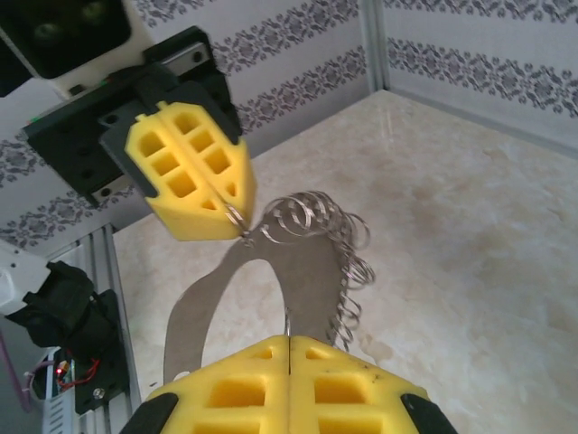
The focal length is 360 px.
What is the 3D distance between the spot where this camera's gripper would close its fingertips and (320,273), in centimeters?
8.2

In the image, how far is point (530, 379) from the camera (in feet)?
1.137

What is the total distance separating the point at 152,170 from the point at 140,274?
52.7 centimetres

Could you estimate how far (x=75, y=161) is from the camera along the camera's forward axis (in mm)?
170

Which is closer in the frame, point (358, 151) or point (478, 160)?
point (478, 160)

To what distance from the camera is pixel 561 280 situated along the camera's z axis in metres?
0.408

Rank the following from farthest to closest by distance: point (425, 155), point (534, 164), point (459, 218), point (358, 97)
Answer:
point (358, 97) > point (425, 155) > point (534, 164) > point (459, 218)

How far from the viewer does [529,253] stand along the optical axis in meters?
0.444

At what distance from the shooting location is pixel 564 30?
502 millimetres

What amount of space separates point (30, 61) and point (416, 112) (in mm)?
740

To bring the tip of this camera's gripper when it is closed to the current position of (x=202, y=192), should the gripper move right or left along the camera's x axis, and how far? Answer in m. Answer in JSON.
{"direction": "left", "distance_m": 0.037}

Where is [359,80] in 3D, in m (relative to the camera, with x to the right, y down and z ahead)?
(0.177, -0.353, 0.889)

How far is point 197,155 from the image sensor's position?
0.155m

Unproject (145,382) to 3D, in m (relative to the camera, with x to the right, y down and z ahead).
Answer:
(-0.189, 0.212, 0.464)

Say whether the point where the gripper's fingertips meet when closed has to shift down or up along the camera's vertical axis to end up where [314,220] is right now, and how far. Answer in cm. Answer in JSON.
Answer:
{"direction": "up", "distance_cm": 3.6}

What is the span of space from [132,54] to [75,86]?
1.22 inches

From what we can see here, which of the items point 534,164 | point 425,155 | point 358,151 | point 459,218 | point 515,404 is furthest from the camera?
point 358,151

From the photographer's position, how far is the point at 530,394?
1.108ft

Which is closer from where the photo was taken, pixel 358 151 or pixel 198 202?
pixel 198 202

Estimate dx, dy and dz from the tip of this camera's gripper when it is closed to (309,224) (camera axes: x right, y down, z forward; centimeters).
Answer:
(0.9, -3.3, 7.6)

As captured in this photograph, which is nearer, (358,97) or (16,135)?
(16,135)

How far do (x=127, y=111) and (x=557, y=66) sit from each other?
0.633 m

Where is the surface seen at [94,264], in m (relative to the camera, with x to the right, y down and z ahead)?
(-0.376, 0.084, 0.680)

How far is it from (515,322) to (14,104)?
0.800m

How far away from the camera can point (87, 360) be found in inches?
19.39

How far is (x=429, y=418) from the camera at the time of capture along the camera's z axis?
0.057 m

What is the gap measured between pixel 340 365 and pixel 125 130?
13.6 centimetres
